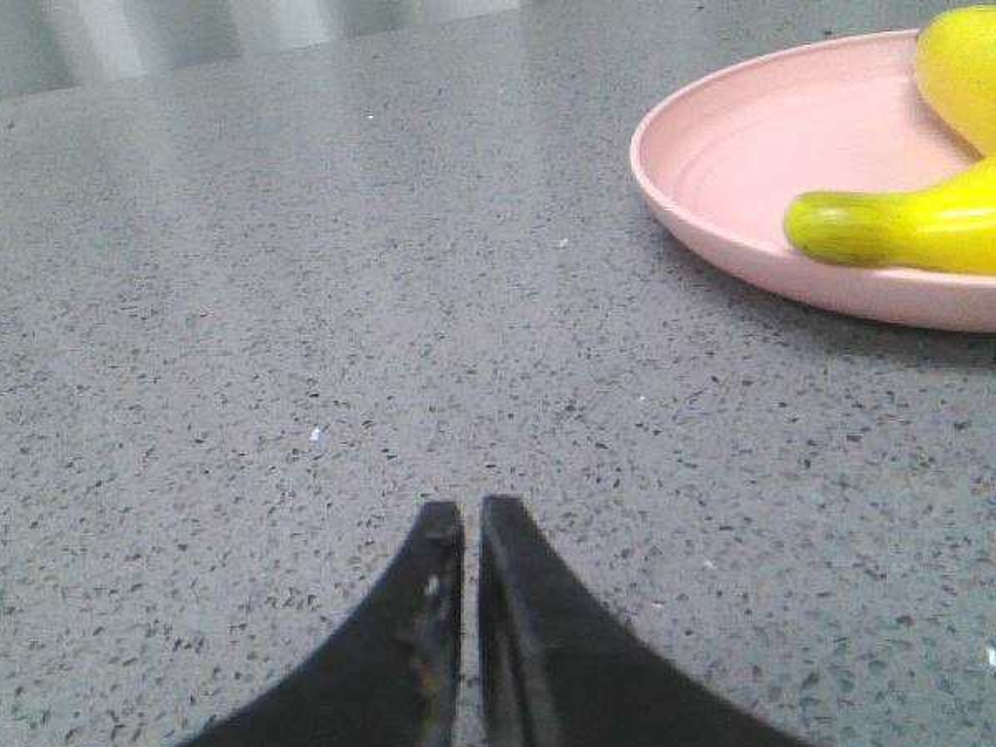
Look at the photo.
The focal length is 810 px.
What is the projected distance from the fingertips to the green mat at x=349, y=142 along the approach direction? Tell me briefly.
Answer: I can't find the green mat in this picture.
